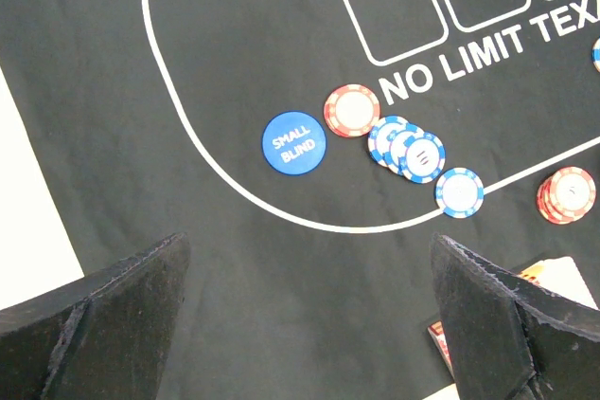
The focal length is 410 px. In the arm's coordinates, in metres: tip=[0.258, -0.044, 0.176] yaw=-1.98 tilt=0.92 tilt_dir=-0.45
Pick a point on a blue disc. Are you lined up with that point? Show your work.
Blue disc: pixel (295, 141)
Spot straight below the gripper: (303, 224)
Gap right in the image ≈ -0.007 m
Gap up in the image ≈ 0.064 m
Image right, in the arm's axes = (cos(yaw), sin(yaw)) = (cos(-1.98), sin(-1.98)) = (-0.398, -0.917)
Image up, in the arm's axes = (-sin(yaw), cos(yaw)) = (0.917, -0.398)
Move = gap right · image right + gap up · image up = -0.007 · (-0.398, -0.917) + 0.064 · (0.917, -0.398) = (0.061, -0.019) m
Target = tip + move = (0.258, -0.044) + (0.061, -0.019) = (0.319, -0.063) m
Distance to move = √(0.061² + (-0.019)²) = 0.064 m
Lined up (within 0.02 m)? 0.064 ≥ 0.02, so no
